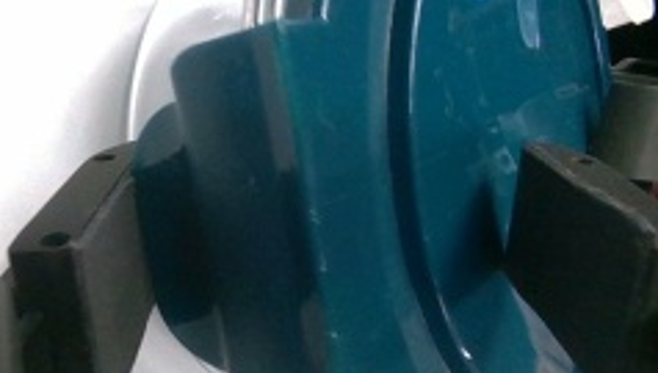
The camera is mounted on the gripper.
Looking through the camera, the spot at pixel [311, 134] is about 7.7 cm away.
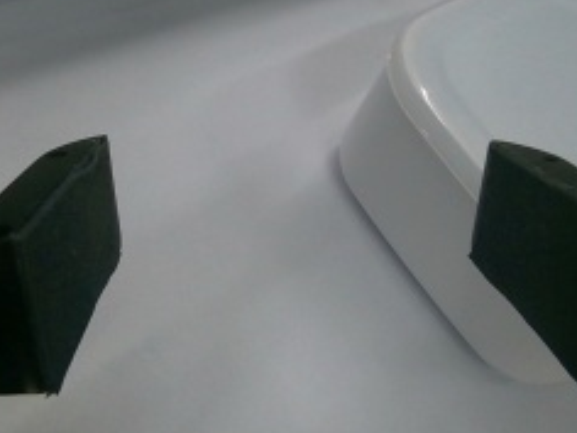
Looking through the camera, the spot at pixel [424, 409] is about 17.7 cm away.
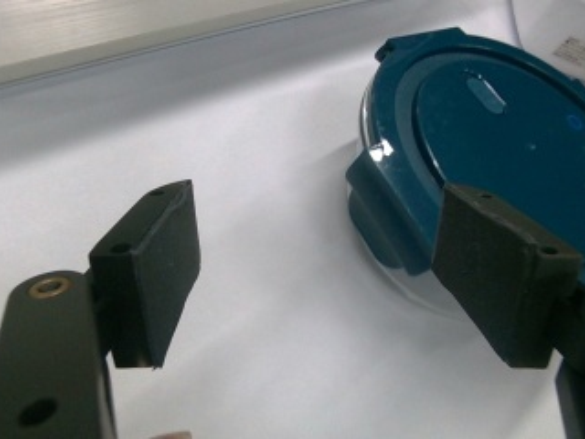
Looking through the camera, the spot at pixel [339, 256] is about 20.0 cm away.
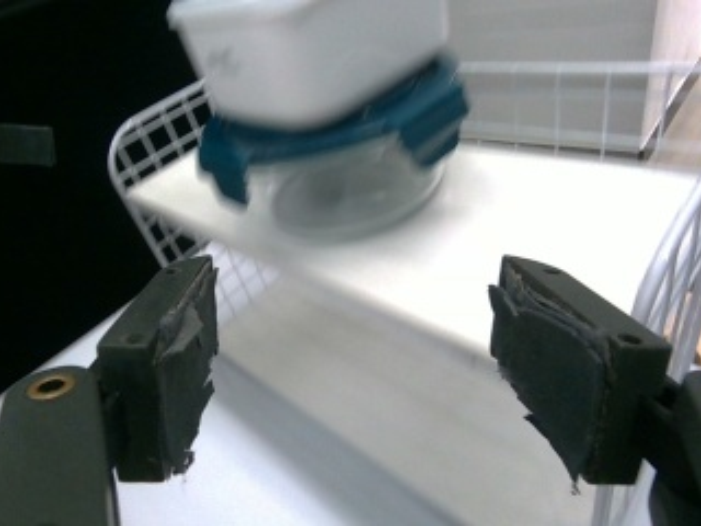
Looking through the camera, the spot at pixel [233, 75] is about 23.4 cm away.
